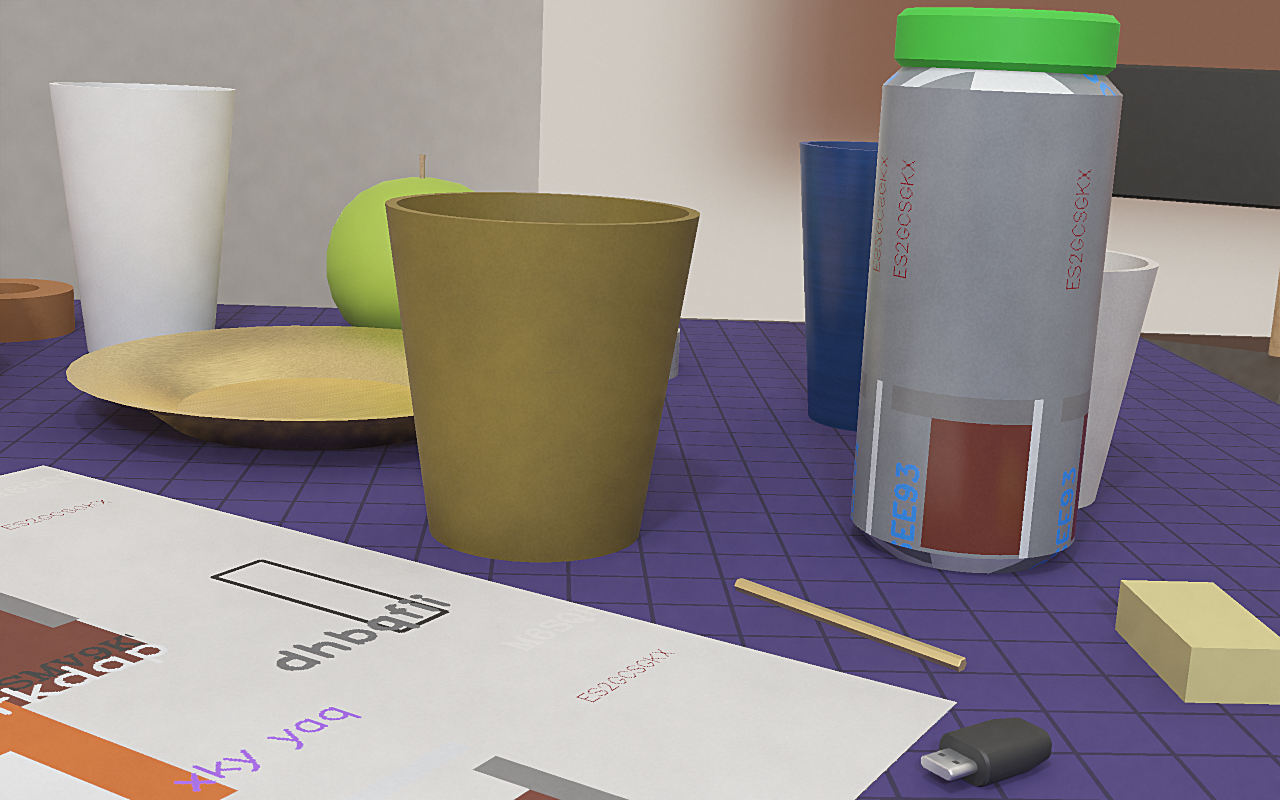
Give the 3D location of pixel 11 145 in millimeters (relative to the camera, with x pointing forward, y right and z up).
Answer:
(3453, -1418, 574)

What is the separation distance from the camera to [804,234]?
569 millimetres

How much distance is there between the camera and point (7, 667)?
0.32m

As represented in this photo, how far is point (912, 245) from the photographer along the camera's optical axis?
1.306 ft

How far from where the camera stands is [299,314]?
0.76m

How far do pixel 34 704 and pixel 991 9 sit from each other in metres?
0.27

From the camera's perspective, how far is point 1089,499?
0.48 m

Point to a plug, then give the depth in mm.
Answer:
(989,751), 287 mm

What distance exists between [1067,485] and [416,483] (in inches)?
7.67

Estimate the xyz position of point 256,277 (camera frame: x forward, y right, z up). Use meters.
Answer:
(4.256, -1.067, 0.341)

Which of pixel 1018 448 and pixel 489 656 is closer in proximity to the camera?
pixel 489 656

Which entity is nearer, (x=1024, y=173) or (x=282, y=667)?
(x=282, y=667)

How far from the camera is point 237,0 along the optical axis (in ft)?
13.26

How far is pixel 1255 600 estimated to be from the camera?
1.313 ft

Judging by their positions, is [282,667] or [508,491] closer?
[282,667]

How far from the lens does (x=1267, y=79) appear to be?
2.09 m

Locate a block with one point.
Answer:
(1200, 641)

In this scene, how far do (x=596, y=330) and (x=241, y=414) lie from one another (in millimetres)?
198

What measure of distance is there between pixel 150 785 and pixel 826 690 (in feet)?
0.46
